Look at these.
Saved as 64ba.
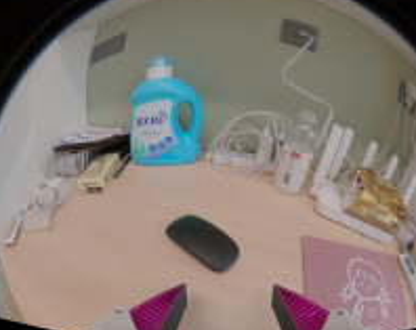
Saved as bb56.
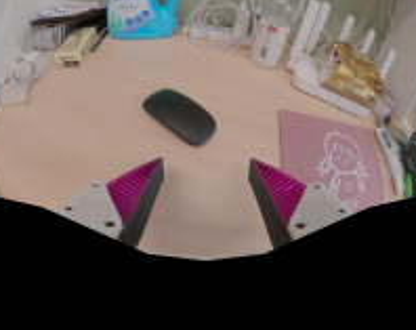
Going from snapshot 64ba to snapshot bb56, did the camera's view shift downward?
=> Yes
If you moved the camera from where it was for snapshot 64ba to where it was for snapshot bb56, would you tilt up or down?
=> Down
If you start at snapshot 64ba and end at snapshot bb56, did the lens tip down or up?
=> Down
